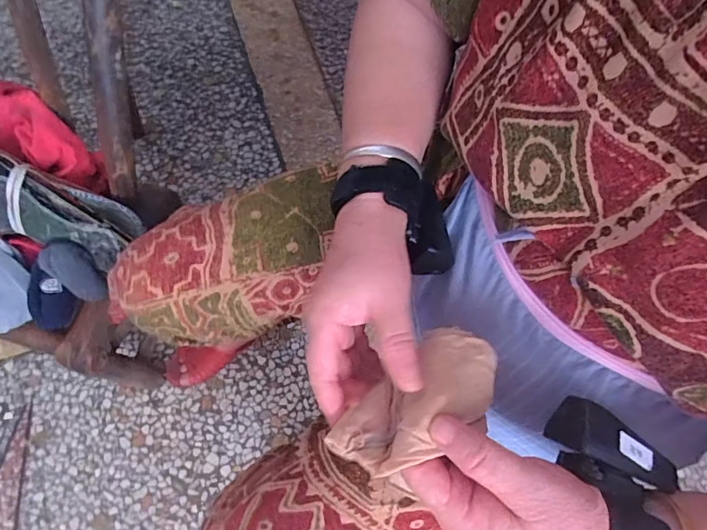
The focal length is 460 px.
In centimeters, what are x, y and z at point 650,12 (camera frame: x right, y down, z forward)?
(13.5, -11.5, 21.0)

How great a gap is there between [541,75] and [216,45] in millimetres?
1015

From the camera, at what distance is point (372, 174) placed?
11.68 inches

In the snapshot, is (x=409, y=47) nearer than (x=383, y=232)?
No

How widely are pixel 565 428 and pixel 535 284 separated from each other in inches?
3.81

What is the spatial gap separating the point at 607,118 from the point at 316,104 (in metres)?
0.868

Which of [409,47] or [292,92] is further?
[292,92]

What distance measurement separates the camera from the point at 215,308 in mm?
404

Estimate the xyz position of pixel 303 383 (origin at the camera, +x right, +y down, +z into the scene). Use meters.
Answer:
(-0.092, 0.217, 0.831)

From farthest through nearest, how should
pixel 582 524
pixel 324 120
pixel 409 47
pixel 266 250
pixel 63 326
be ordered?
1. pixel 324 120
2. pixel 63 326
3. pixel 266 250
4. pixel 409 47
5. pixel 582 524

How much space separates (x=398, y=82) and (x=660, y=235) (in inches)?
7.76

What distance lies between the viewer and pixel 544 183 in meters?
0.279

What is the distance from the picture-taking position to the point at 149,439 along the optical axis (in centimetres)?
79.1

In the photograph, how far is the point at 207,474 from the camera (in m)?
0.780

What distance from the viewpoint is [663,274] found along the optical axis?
0.240 m

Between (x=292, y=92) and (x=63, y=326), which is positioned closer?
(x=63, y=326)

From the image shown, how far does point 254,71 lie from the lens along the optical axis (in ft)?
3.478

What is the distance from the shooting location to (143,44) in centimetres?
104.9

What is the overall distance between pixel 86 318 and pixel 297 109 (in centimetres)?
65.6

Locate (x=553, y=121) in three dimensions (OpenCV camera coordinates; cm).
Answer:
(11.3, -8.1, 26.0)

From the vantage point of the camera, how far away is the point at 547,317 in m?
0.318

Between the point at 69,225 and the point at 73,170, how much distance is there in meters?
0.098

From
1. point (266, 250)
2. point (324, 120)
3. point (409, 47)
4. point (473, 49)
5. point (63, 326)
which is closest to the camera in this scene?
point (473, 49)
